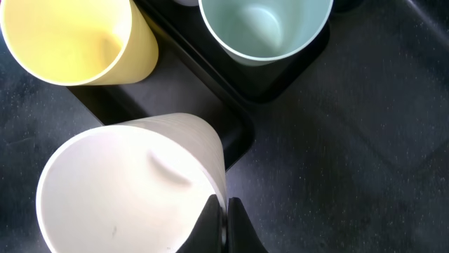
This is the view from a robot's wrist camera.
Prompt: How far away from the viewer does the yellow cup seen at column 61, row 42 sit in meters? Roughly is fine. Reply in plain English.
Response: Approximately 0.16 m.

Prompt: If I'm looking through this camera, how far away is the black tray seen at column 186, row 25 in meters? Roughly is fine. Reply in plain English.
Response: Close to 0.21 m.

